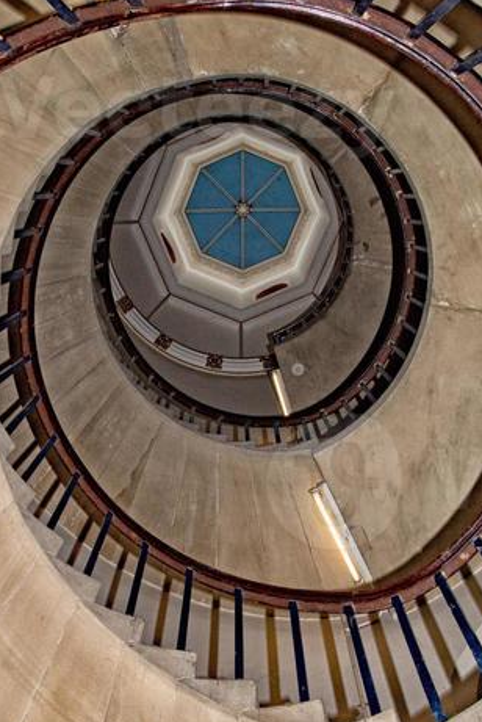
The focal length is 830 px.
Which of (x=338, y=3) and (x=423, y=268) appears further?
(x=423, y=268)

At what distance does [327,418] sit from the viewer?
824cm

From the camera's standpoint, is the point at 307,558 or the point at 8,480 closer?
the point at 8,480

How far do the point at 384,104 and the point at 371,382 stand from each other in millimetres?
2388

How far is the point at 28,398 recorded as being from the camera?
5853mm

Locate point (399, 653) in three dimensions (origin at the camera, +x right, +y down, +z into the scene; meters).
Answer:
(1.21, 2.22, 6.07)

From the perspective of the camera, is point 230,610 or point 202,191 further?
point 202,191

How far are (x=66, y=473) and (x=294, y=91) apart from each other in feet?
11.8

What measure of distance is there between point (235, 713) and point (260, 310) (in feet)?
27.6

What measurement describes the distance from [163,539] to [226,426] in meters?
1.66

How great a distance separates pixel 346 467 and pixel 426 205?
2248 mm

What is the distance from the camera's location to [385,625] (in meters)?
6.30

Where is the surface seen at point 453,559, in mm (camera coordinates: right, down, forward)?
(1285, 1215, 4966)

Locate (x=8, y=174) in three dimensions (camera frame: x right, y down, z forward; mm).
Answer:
(-1400, -1084, 5156)

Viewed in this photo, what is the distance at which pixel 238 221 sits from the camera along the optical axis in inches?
534

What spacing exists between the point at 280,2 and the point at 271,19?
127 inches

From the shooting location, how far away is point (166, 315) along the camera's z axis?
1214cm

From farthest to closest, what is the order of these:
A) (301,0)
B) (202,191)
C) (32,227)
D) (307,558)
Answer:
(202,191) → (307,558) → (32,227) → (301,0)

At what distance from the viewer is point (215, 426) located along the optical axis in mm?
8874

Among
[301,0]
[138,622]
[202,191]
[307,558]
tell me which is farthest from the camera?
[202,191]

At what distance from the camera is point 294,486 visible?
7.58m

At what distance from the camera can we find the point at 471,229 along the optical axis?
6.60 metres

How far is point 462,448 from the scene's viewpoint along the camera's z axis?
6681 millimetres
